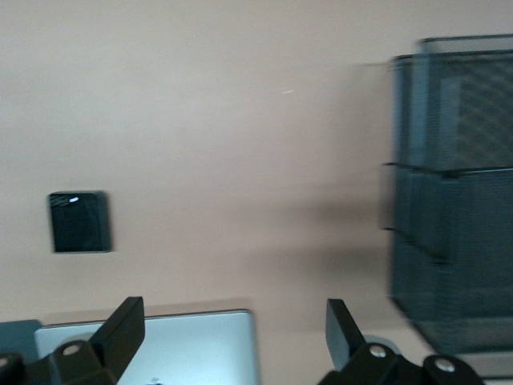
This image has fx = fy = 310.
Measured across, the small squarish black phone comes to 0.078 meters.
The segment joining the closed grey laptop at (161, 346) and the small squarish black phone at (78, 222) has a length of 0.208 meters.
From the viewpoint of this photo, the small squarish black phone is 0.410 meters away.
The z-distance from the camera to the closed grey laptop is 0.440 meters.
